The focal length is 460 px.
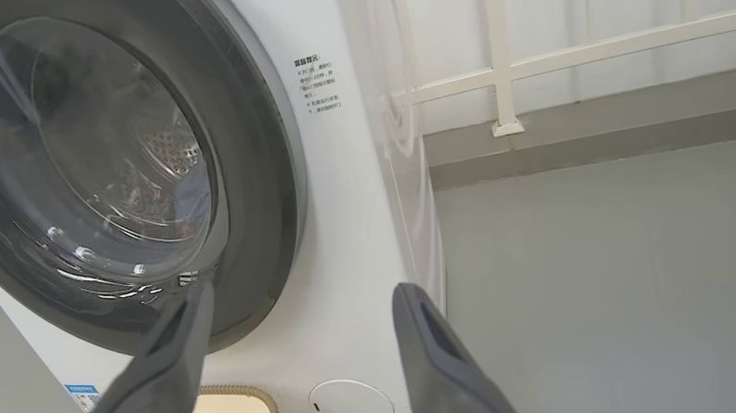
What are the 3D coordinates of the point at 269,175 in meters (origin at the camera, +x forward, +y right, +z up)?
(0.360, -0.078, 0.025)

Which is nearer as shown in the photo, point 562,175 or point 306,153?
point 306,153

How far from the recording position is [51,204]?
1.628 ft

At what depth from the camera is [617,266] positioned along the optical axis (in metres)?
0.788

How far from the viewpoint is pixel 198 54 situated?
324mm

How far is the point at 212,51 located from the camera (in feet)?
1.043

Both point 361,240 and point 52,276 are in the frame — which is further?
point 52,276

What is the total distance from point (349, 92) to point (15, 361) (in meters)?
1.088

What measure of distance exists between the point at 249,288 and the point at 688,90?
116.5cm

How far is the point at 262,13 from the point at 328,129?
103 millimetres

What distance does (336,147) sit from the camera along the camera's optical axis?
0.388 meters

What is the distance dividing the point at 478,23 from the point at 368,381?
849 mm

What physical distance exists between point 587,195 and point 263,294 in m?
0.807

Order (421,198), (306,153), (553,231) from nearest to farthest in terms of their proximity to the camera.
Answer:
(306,153), (421,198), (553,231)

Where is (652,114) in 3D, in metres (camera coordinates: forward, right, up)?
(1.098, 0.607, 0.198)

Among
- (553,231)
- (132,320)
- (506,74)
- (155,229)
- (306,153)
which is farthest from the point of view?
(506,74)

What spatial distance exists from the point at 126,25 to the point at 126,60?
105 mm

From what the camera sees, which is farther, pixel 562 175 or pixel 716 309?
pixel 562 175

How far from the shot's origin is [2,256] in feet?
1.561

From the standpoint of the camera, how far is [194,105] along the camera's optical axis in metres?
0.355

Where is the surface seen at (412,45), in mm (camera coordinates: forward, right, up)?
(1092, 97, 369)

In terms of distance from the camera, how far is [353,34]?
358mm

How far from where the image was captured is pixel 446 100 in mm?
1149
